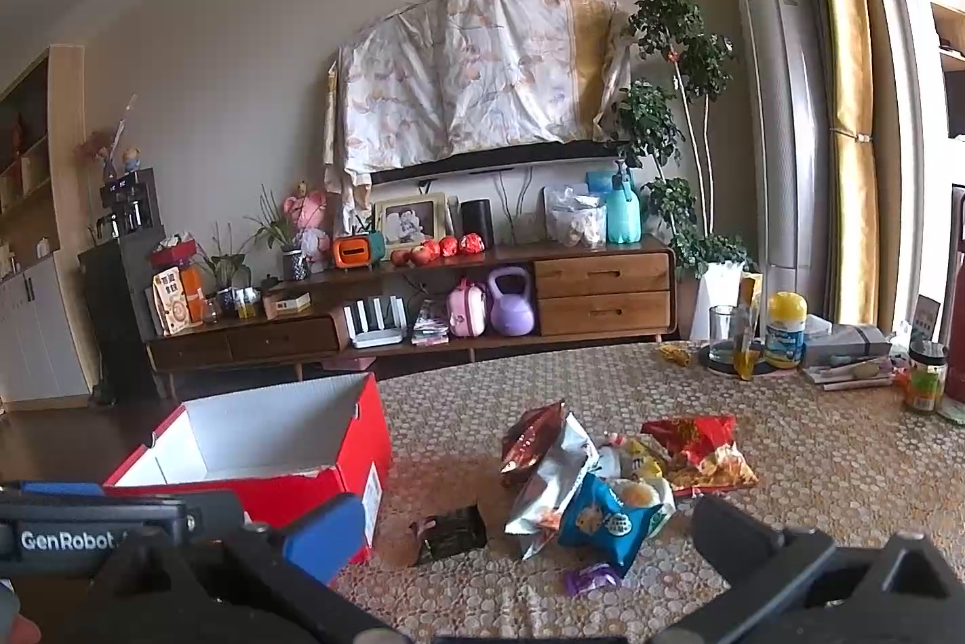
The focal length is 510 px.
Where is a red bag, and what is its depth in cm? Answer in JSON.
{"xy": [699, 450], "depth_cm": 45.9}
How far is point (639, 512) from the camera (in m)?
0.394
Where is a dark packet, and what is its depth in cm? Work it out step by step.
Pixel: (451, 532)
Edges: (441, 514), (453, 556)
Apparent size = √((453 - 441)² + (556 - 514)²) = 44 px
Actual size ≈ 3.9 cm
Distance from the camera = focal length × actual size / apparent size = 510 × 3.9 / 44 = 45.2 cm
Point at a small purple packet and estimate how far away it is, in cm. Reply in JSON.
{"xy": [594, 577], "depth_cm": 37.9}
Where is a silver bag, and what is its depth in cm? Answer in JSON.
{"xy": [553, 488], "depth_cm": 42.9}
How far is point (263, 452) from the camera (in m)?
0.592
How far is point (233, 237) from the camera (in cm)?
219.1
